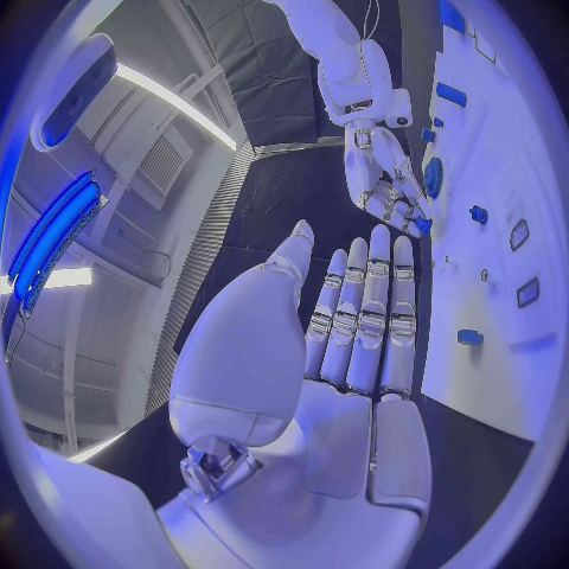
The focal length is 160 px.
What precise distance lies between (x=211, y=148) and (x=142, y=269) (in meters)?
1.535

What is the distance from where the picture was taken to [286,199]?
3.191 feet

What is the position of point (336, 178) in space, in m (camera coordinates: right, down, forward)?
(0.293, -0.525, 0.863)

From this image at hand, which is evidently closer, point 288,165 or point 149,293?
point 288,165

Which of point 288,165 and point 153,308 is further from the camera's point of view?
point 153,308

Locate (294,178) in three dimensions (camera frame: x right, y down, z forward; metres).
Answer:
(0.047, -0.590, 0.996)

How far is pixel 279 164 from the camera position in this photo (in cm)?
110.8

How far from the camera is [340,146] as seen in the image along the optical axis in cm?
92.9

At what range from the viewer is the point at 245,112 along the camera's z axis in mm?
960

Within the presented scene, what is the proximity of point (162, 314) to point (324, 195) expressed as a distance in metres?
1.623

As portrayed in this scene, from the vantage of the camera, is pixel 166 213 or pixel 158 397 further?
pixel 166 213

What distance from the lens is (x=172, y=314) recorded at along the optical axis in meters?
1.240

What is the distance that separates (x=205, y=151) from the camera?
5.663ft

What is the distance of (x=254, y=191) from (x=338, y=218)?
2.295 ft

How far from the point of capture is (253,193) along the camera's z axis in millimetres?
1134

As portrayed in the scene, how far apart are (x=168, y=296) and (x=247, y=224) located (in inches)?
39.49

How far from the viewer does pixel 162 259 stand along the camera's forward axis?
4.833ft

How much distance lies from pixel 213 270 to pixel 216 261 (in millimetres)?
62

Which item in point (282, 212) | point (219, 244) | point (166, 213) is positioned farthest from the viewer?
point (166, 213)

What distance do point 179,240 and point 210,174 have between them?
736mm

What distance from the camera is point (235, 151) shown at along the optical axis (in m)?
1.641

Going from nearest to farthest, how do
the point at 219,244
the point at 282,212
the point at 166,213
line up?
1. the point at 282,212
2. the point at 219,244
3. the point at 166,213

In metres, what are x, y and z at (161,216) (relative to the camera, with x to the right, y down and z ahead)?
(-1.514, -0.679, 1.513)
